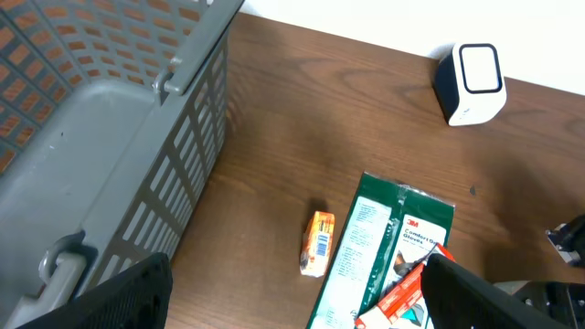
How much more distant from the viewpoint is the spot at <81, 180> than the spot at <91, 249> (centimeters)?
25.4 cm
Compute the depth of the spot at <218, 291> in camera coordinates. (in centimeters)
37.5 cm
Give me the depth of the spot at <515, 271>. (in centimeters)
42.8 cm
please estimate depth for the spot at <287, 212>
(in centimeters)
42.6 cm
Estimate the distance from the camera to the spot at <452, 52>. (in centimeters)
47.8 cm
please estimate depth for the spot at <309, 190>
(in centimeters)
44.3 cm
